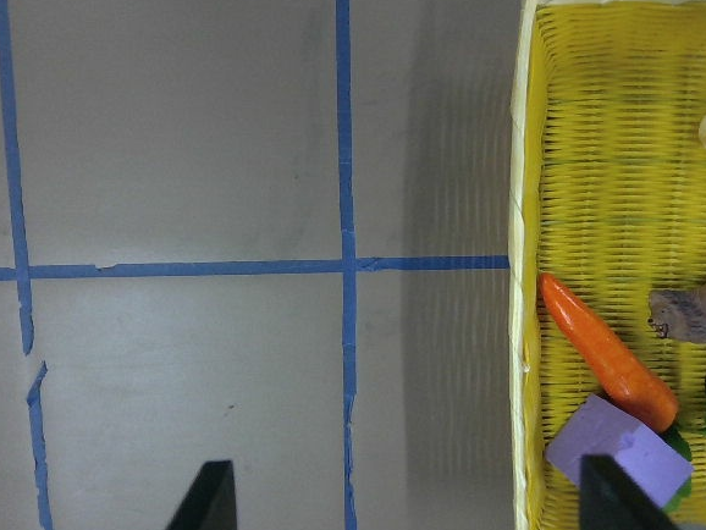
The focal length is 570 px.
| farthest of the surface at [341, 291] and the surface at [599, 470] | the surface at [341, 291] |
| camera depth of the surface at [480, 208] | 41.5 centimeters |
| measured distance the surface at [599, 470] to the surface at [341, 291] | 29.8 centimeters |
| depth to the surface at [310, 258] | 41.9 centimeters |
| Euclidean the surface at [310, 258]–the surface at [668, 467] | 28.2 centimeters |
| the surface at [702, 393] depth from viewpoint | 43.0 centimeters |
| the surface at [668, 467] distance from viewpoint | 37.2 centimeters |
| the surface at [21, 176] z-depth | 41.0 centimeters |
